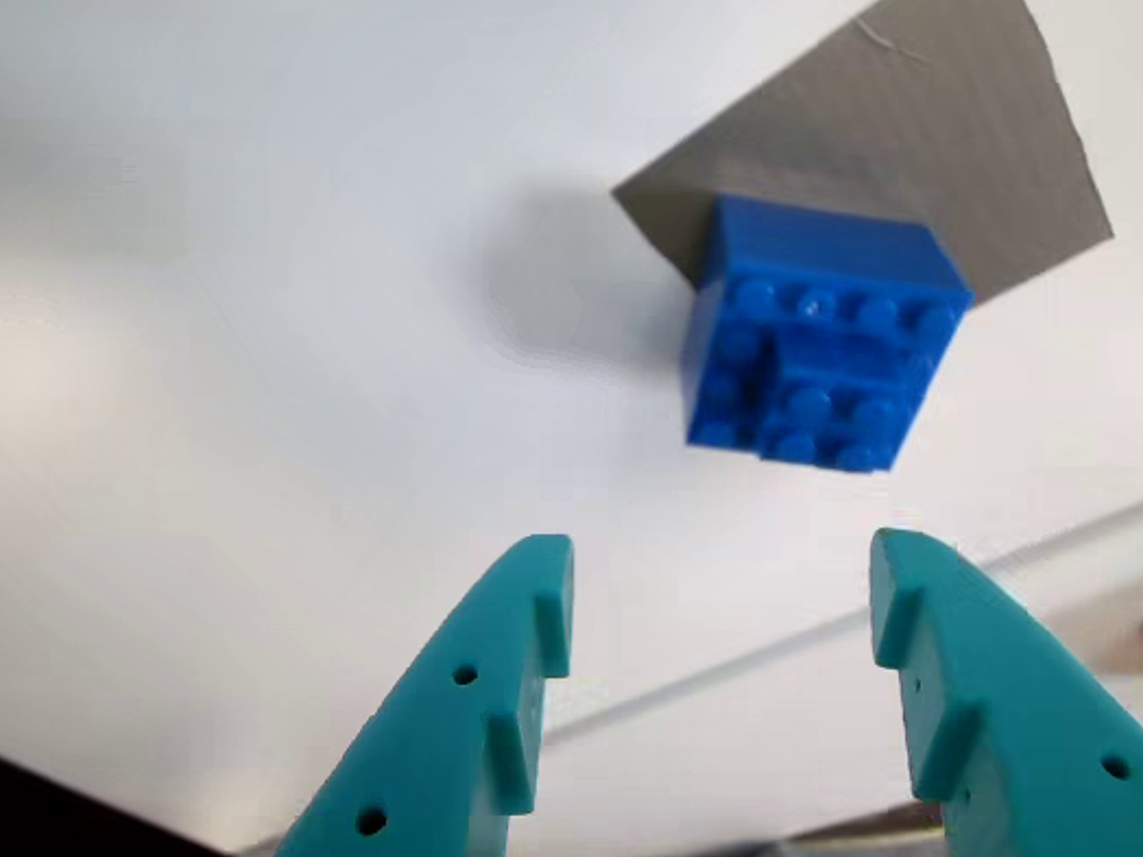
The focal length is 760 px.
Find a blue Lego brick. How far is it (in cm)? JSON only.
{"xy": [816, 352], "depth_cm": 8.9}
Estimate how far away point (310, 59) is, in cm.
9.0
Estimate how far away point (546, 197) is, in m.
0.10
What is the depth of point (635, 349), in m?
0.12
